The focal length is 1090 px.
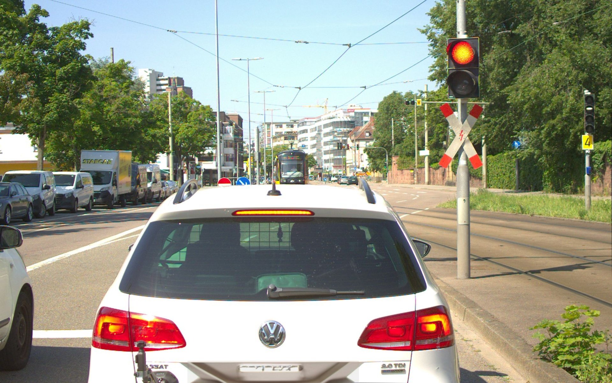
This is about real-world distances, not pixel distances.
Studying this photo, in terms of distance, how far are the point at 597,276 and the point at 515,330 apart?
16.3 feet

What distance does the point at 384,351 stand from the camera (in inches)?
175

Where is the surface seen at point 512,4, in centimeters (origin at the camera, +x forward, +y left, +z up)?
(5529, -1055, 921)

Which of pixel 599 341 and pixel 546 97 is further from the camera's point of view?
pixel 546 97

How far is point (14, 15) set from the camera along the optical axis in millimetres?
32946

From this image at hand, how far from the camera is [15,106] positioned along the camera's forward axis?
46.0 m

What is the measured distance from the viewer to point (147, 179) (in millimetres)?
66682

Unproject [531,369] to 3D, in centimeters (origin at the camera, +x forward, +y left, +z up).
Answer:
(801, -167, -133)

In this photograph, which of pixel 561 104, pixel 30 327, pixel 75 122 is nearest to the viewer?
pixel 30 327

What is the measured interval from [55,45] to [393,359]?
53151 millimetres

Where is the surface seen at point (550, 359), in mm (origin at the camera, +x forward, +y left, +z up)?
(7876, -1777, -1227)

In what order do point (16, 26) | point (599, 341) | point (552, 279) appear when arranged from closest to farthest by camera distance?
point (599, 341), point (552, 279), point (16, 26)

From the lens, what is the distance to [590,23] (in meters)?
53.3

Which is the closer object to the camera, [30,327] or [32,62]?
[30,327]

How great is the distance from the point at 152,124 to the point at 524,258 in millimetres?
59077

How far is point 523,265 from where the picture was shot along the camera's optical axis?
52.2 feet

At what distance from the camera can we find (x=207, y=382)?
4.22 meters

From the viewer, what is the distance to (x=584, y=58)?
168 ft

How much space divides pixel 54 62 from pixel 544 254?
4366 cm

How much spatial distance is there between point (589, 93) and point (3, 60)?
2695cm

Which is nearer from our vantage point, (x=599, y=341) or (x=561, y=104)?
(x=599, y=341)

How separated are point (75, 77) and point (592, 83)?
83.8ft

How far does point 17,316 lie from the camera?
26.1 ft
